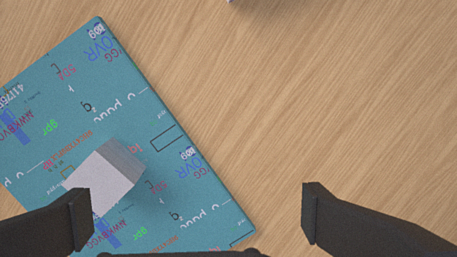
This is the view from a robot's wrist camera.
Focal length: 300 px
Tell me the horizontal and vertical moves to align the end effector with the book at (93,111).
9.5 centimeters left and 2.4 centimeters up, then it's aligned.
Tell me the horizontal and vertical moves to align the end effector with point (161,222).
4.4 centimeters left and 8.0 centimeters down, then it's aligned.
Tell me the horizontal and vertical moves to align the end effector with point (386,213).
17.2 centimeters right and 7.9 centimeters down, then it's aligned.
Compute the lateral displacement of the block from the center of the fingertips.
Just about 7.4 centimeters left.
How big is the sideways gap from the hand to point (134,165), and which way?
Looks like 6.0 centimeters left.
How far does the arm still need to advance before the fingertips are even with the block?
Approx. 9.0 centimeters.
